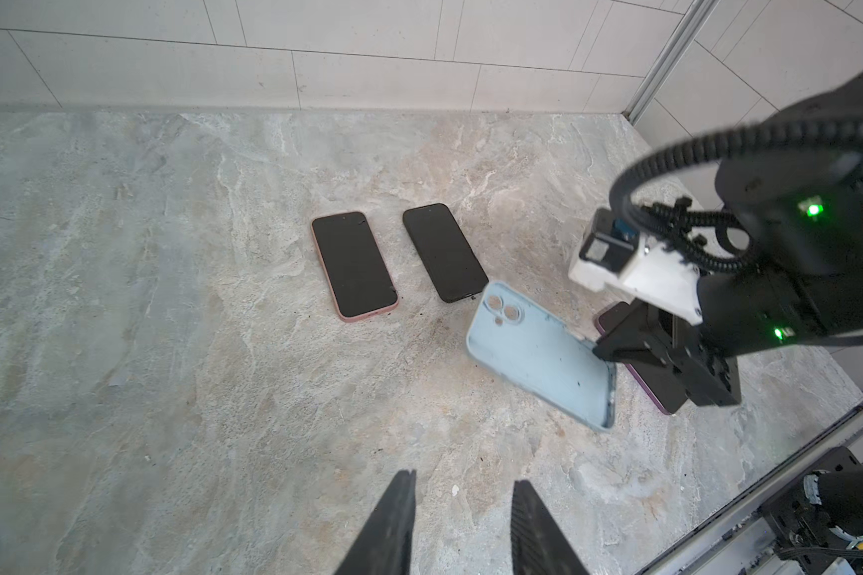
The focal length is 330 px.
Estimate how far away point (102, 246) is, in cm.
36.4
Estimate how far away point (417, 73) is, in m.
0.608
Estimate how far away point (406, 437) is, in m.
0.342
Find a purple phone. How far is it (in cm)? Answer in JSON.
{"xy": [665, 391], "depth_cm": 43.8}
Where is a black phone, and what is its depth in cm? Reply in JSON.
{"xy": [456, 273], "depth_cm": 45.2}
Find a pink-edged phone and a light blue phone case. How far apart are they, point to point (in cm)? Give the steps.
Pink-edged phone: at (353, 265), depth ≈ 41.6 cm
Light blue phone case: at (523, 343), depth ≈ 29.4 cm
Gap in the image plane ≈ 20.3 cm
Depth gap = 41.6 - 29.4 = 12.2 cm
Straight-line distance = √(gap in the image plane² + depth gap²) = √(20.3² + 12.2²) = 23.7 cm
